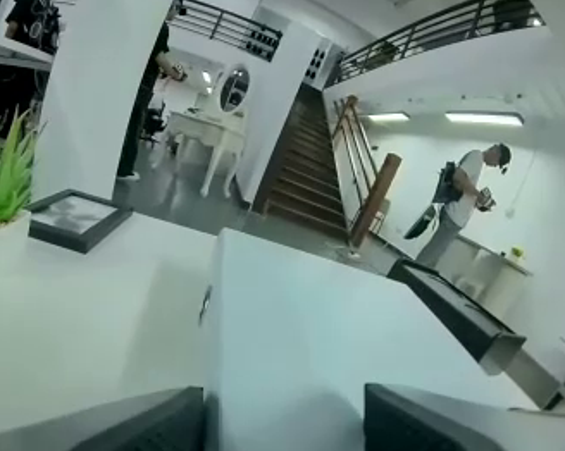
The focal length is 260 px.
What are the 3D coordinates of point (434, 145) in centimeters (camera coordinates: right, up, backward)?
(259.6, 143.5, -408.5)

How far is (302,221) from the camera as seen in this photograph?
3381 millimetres

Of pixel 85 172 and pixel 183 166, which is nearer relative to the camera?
pixel 85 172

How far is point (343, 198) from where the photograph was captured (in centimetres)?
419.8

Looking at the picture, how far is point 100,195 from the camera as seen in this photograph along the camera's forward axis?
2.929 ft

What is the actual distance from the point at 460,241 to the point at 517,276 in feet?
2.826

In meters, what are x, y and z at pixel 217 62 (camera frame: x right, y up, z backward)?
(-1.461, 3.765, -5.523)

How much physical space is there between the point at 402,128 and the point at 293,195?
3137 mm

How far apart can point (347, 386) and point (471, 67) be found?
376.7cm

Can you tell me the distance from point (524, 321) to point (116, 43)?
3.828 meters

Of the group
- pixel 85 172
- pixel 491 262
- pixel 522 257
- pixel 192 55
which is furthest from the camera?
pixel 192 55

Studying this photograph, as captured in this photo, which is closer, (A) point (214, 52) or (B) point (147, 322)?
(B) point (147, 322)

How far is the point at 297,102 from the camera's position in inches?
108.44

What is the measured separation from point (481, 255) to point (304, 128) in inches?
141.41

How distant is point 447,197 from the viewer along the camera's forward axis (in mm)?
2069

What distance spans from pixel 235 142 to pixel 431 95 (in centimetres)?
323.8

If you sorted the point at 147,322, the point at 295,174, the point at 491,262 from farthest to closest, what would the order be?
the point at 295,174
the point at 491,262
the point at 147,322

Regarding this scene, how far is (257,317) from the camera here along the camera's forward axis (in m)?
0.117

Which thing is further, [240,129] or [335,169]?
[335,169]

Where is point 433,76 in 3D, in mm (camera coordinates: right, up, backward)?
(2017, 2084, -3081)

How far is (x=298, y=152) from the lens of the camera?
4.229 m

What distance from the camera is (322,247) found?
9.140 ft

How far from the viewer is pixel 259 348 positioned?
0.104m
